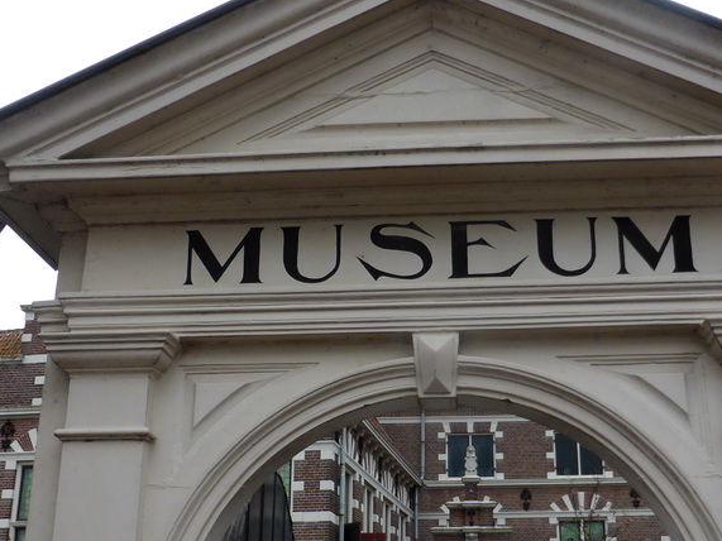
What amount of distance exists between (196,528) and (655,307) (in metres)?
2.28

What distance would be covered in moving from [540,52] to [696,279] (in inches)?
53.0

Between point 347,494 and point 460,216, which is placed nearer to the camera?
point 460,216

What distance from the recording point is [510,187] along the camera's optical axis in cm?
422

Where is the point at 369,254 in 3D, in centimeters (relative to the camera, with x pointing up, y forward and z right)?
(7, 427, 5)

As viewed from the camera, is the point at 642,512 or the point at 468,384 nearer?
the point at 468,384

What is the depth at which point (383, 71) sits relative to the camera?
4.60 m

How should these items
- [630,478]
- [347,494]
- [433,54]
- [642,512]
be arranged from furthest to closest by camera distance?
1. [642,512]
2. [347,494]
3. [433,54]
4. [630,478]

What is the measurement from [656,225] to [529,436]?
21996 millimetres

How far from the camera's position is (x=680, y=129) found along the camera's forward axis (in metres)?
4.23

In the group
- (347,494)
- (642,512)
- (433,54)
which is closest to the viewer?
(433,54)

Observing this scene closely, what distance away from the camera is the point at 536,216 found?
14.0 feet

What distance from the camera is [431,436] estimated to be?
26.1 m

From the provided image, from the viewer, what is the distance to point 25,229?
476 centimetres

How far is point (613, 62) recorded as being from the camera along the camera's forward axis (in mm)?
4253

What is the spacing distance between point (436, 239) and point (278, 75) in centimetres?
114

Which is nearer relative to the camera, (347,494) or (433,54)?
(433,54)

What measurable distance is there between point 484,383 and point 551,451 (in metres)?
22.0

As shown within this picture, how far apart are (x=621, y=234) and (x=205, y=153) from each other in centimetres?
201

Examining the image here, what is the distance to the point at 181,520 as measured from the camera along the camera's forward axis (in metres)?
3.94

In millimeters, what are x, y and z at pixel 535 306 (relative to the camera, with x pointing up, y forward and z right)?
(-163, 4013, 792)

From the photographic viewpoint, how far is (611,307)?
3968 millimetres

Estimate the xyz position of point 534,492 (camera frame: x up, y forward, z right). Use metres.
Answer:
(-6.27, 24.63, 4.90)
